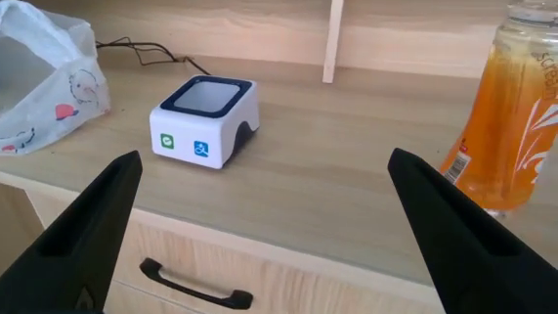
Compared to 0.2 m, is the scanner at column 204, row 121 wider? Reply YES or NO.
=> NO
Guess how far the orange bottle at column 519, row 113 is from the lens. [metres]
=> The camera is 0.227 m from the orange bottle at column 519, row 113.
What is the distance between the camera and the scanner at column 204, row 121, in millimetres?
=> It's 337 mm away.
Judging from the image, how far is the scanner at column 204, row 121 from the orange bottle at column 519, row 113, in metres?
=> ~0.262 m
